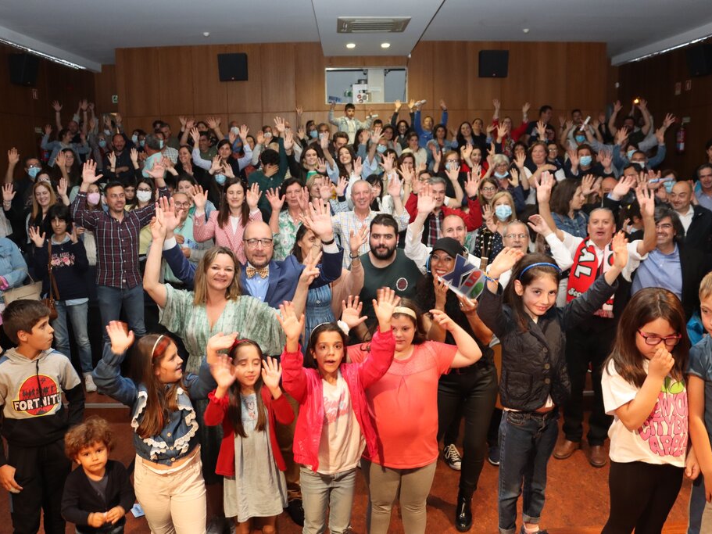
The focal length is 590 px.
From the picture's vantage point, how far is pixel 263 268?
327 cm

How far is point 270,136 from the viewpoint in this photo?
7.61m

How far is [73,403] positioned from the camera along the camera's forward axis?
8.74 ft

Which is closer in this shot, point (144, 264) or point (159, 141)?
point (144, 264)

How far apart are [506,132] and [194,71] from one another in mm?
5754

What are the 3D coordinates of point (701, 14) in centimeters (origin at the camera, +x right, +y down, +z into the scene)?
(499, -364, 861)

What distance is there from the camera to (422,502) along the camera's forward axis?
8.50 feet

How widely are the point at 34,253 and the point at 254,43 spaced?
23.7ft

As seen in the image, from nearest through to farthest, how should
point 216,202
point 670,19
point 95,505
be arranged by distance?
point 95,505 < point 216,202 < point 670,19

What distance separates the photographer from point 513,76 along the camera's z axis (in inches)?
434

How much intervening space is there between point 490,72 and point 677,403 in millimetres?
9568

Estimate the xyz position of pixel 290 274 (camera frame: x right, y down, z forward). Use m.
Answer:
(-0.37, 0.04, 3.28)

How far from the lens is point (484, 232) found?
165 inches

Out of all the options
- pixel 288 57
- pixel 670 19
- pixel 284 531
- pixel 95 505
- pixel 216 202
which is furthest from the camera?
pixel 288 57

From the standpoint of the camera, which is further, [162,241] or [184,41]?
[184,41]

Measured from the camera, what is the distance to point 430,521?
3.10 meters

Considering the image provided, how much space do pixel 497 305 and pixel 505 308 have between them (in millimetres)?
177

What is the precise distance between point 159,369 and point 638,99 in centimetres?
986

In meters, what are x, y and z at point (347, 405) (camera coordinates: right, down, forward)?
(-0.04, 0.58, 2.48)

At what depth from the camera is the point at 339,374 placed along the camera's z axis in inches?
99.1

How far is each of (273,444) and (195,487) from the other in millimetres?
389

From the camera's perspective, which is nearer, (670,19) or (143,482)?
(143,482)

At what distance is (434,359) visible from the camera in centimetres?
260
